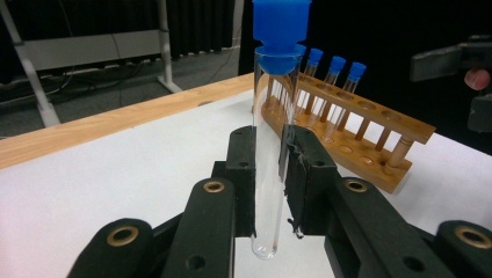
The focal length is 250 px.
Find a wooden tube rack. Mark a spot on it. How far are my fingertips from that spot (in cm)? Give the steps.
Where the fingertips would meet: pixel (267, 156), depth ≈ 11.4 cm
Wooden tube rack: pixel (380, 165), depth ≈ 32.9 cm
Forward = object depth - fingertip depth = 32.9 - 11.4 = 21.5 cm
Right of the fingertips ≈ 16.6 cm
Down from the fingertips ≈ 2.6 cm
Total distance = √(forward² + right² + down²) = √(21.5² + 16.6² + 2.6²) = 27.3 cm
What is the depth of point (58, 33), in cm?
150.3
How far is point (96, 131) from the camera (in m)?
0.382
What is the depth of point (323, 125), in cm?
39.4
